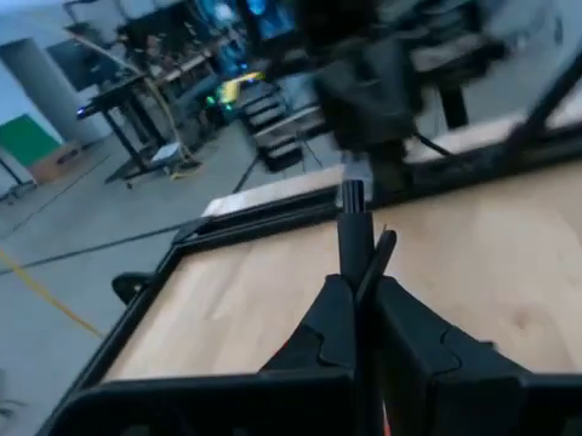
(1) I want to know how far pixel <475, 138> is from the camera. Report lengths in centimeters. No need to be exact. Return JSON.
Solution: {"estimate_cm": 54}
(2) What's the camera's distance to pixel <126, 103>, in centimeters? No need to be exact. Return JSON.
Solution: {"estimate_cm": 404}
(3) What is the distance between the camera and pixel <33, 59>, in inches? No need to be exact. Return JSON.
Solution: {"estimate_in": 194}
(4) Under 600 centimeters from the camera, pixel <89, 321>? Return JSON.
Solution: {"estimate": true}
